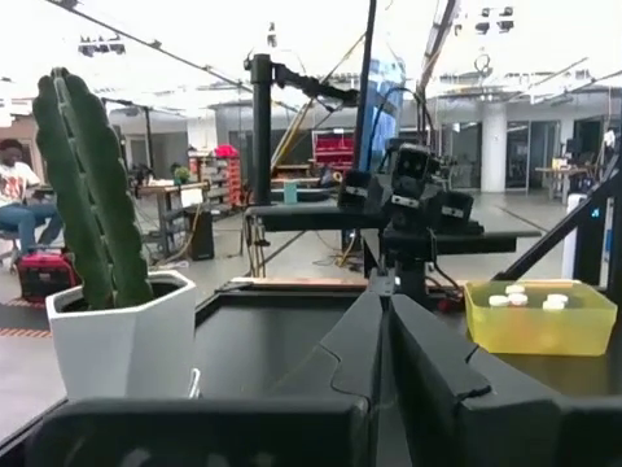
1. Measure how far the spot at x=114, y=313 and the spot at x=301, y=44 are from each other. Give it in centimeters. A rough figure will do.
409 centimeters
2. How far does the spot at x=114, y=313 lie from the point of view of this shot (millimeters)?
386 millimeters
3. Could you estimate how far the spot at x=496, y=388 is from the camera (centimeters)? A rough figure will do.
6 centimeters
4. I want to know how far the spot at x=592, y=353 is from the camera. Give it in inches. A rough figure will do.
16 inches
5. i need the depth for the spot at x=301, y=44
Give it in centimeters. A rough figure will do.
403 centimeters
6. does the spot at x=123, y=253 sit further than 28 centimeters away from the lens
yes
